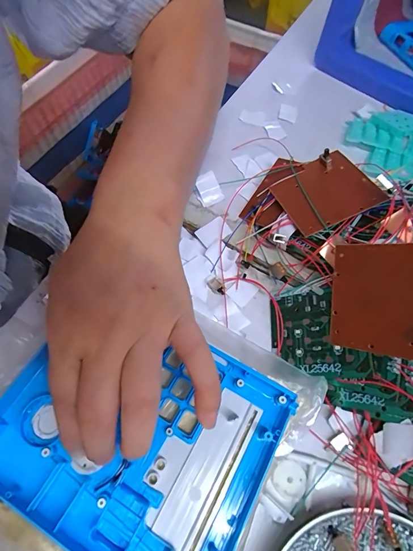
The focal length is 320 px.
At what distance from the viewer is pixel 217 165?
33.3 cm

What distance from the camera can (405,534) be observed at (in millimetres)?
204

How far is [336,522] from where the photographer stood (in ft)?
0.677

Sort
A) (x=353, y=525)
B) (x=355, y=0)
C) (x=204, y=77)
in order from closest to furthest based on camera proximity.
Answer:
(x=353, y=525) → (x=204, y=77) → (x=355, y=0)

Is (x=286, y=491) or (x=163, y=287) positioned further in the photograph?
(x=286, y=491)

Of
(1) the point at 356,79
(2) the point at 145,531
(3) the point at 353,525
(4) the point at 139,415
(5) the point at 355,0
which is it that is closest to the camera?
(4) the point at 139,415

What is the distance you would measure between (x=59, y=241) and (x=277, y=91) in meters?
0.320

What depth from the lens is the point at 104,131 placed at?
3.519ft

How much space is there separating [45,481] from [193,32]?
0.325 metres

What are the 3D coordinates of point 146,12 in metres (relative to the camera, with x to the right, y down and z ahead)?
(-0.045, -0.197, 0.242)

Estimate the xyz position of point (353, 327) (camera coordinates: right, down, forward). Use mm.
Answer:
(103, 36, 225)

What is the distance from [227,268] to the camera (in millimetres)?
294

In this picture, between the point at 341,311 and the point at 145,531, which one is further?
the point at 341,311

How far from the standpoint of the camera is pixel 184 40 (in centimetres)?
24.4

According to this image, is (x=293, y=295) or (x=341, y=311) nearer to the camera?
(x=341, y=311)

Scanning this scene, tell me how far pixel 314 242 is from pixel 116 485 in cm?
22.5

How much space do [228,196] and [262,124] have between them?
116mm

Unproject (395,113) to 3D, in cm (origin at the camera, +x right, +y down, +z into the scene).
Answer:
(22.3, -19.1, 38.1)

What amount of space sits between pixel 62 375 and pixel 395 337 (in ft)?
0.664

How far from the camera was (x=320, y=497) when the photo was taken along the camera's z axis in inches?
8.61

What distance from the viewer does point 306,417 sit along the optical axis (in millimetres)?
218

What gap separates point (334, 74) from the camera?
1.394ft

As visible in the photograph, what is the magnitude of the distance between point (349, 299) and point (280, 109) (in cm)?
26.3
